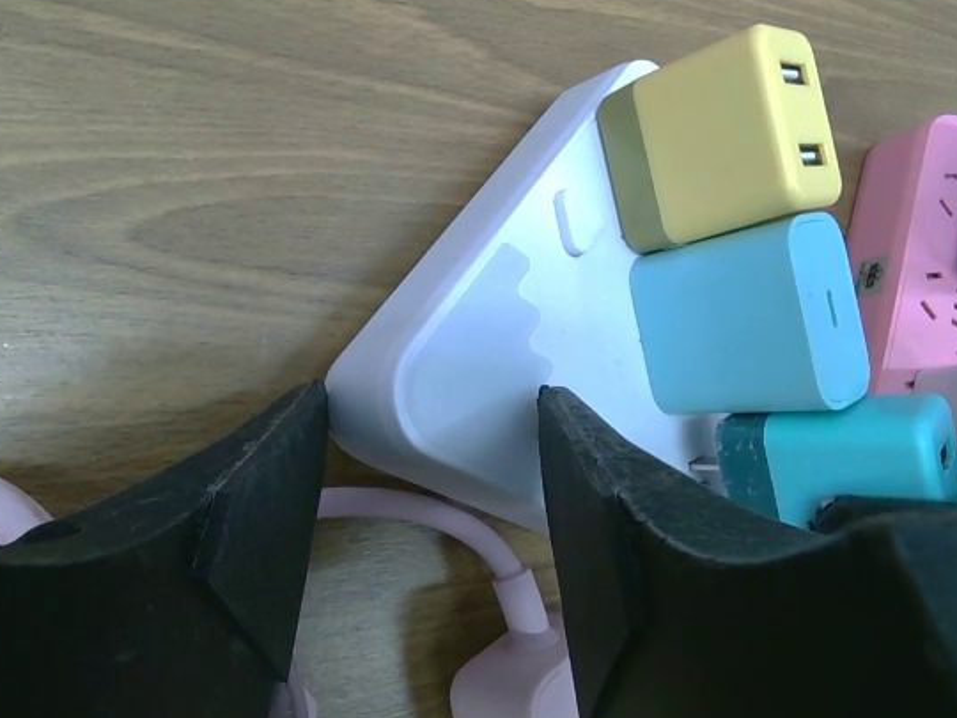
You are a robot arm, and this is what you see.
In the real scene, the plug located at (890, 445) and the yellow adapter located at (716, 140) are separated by 2.8 in, point to point.
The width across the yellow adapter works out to 1.9 in.
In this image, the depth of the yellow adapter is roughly 5.8 in.
